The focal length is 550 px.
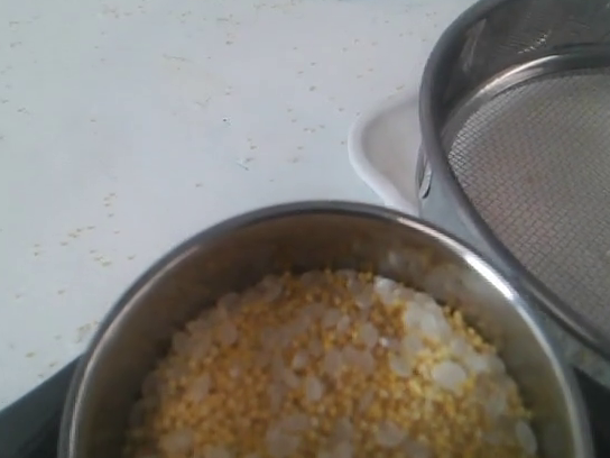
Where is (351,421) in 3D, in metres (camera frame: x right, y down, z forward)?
(0.007, 0.028, 0.080)

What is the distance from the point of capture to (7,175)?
0.816 ft

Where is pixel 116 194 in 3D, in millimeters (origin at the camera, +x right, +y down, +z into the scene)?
(-81, -15, 238)

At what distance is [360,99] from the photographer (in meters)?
0.270

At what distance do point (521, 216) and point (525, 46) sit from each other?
80 millimetres

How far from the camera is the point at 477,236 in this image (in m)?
0.142

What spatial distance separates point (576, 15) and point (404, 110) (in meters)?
0.084

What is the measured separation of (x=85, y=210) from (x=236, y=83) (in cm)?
10.0

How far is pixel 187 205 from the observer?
23.2cm

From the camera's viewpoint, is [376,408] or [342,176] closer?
[376,408]

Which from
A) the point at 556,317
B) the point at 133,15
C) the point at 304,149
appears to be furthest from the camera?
the point at 133,15

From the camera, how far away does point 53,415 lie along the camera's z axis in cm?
7.5

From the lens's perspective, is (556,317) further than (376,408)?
Yes

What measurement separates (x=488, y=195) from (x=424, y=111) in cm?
6.8

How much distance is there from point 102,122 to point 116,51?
2.40 inches

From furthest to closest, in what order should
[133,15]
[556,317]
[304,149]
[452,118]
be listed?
[133,15] > [304,149] > [452,118] > [556,317]

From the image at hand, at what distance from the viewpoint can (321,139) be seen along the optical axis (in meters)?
0.253

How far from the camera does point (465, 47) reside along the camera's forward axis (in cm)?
20.7

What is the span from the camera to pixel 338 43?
0.986ft

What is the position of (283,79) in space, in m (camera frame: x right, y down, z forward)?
(-0.011, -0.077, 0.283)

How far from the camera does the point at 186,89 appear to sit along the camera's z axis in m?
0.282

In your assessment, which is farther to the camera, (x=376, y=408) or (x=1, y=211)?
(x=1, y=211)
